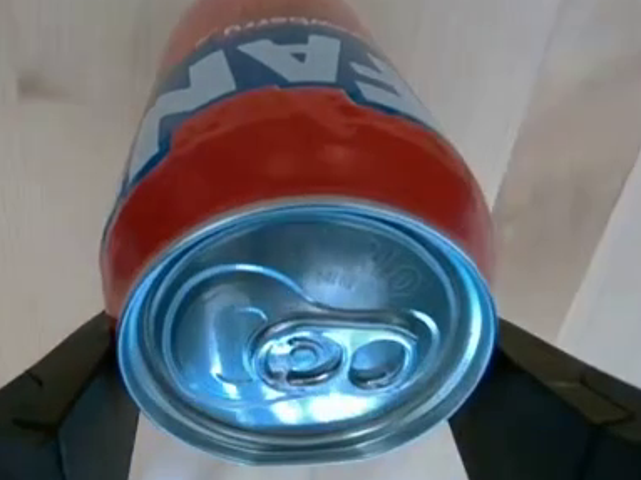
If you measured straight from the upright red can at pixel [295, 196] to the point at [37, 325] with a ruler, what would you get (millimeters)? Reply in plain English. Straight-line distance, the upright red can at pixel [295, 196] to the point at [37, 325]: 213 mm.
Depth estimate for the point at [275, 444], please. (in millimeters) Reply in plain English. The camera sees the point at [275, 444] at a depth of 88 mm.
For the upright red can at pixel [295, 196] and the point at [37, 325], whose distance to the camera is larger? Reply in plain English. Between the point at [37, 325] and the upright red can at pixel [295, 196], the one that lies farther from the camera is the point at [37, 325].
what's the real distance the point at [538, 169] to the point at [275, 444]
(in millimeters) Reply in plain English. The Euclidean distance from the point at [538, 169] to the point at [275, 444] measures 174 mm.
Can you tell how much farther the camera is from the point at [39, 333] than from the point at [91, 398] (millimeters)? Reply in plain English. The depth of the point at [39, 333] minus the depth of the point at [91, 398] comes out to 166 mm.
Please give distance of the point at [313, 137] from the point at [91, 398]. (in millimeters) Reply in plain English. The segment joining the point at [313, 137] and the point at [91, 398] has a length of 45 mm.
